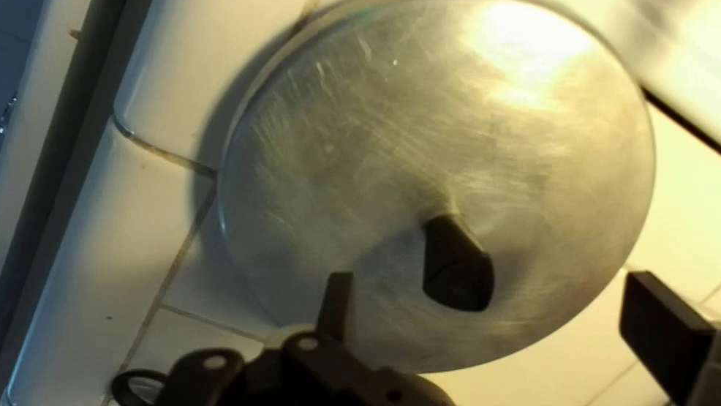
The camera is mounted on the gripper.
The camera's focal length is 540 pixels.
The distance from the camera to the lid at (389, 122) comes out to seventeen centimetres.
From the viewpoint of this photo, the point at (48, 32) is twenty-two centimetres away.
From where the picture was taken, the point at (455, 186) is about eighteen centimetres away.
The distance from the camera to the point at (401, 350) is twenty-two centimetres.
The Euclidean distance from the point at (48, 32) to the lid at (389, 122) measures fifteen centimetres.
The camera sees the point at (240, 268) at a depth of nineteen centimetres.
